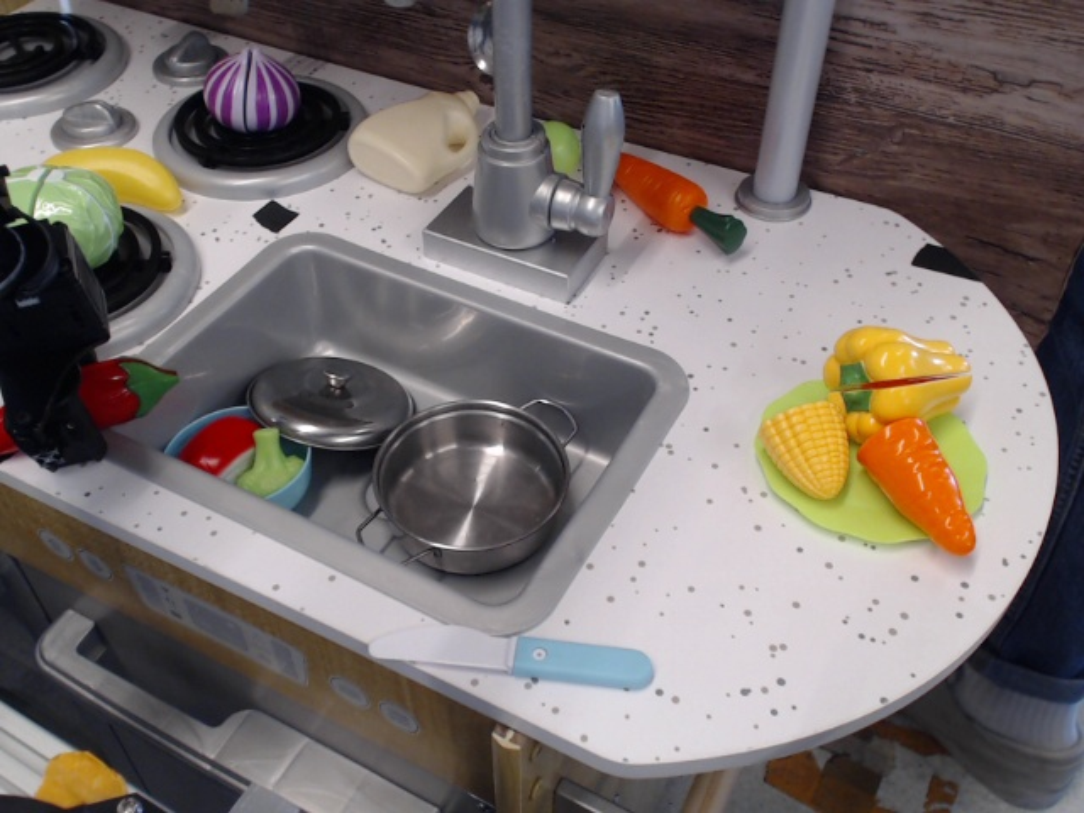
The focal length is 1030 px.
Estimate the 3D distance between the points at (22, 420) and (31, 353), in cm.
3.3
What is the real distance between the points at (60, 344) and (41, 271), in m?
0.04
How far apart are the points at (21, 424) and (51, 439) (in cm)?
1.9
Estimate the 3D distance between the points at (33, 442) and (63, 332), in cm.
4.6
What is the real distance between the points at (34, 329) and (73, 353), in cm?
1.8
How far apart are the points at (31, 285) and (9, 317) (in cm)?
2.0
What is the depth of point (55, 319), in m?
0.41
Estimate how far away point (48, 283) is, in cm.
39.5
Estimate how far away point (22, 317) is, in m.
0.41
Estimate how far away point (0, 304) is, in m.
0.40
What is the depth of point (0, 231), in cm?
39.4
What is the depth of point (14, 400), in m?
0.41
